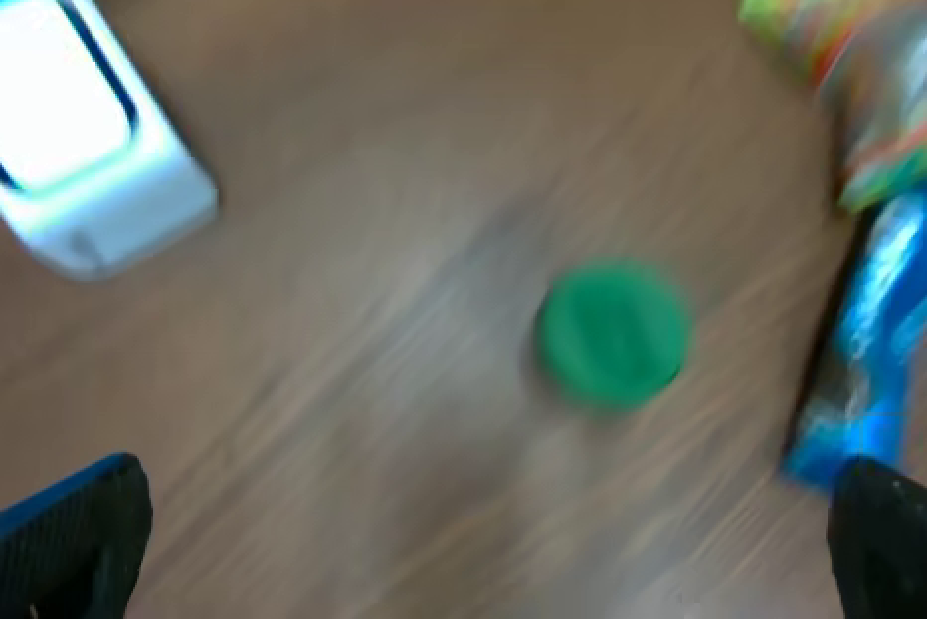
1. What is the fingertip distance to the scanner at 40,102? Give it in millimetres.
317 millimetres
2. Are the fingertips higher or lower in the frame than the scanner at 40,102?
lower
